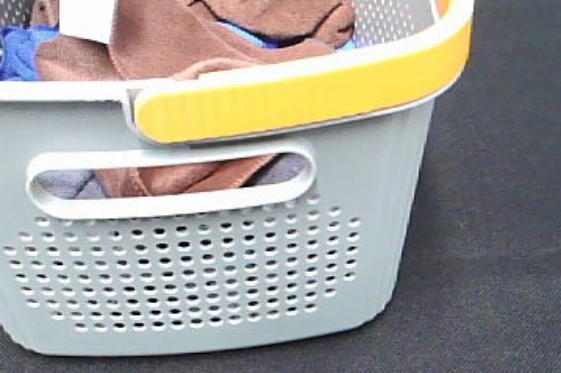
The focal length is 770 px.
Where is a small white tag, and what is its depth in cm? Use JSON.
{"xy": [88, 13], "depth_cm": 44.8}
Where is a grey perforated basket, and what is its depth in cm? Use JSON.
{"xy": [202, 259], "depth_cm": 37.2}
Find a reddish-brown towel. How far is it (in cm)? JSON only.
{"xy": [192, 17], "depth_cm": 50.1}
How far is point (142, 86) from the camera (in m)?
0.287
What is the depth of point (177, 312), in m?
0.404
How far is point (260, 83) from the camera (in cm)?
28.5
